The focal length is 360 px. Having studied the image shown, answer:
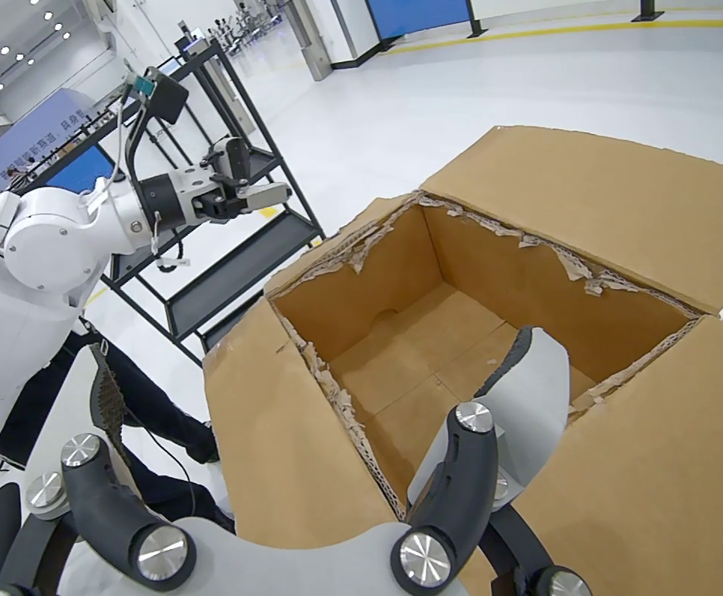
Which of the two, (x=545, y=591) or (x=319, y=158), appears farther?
(x=319, y=158)

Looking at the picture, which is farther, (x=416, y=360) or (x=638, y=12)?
(x=638, y=12)

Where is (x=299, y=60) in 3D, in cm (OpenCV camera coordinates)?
(-84.3, -315.7, 480.0)

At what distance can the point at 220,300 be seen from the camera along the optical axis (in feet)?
4.82

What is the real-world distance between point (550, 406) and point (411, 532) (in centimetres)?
4.6

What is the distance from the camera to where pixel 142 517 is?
59 millimetres

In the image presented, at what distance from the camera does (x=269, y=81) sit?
15.579 ft

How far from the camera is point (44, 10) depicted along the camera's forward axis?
409.0 centimetres

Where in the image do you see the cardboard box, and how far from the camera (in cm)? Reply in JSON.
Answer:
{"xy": [641, 451], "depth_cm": 20.4}

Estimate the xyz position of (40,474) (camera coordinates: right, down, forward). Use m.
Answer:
(-0.071, 0.039, 0.068)

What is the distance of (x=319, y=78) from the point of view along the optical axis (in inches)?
182.95

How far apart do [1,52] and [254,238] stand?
18.505 ft

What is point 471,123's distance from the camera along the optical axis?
90.77 inches

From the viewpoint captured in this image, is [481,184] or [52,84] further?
[52,84]

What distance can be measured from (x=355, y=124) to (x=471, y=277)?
299.7cm

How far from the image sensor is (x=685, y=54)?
1921 mm

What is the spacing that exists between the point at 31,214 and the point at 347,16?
16.378 ft

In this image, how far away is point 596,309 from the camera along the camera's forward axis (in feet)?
1.09
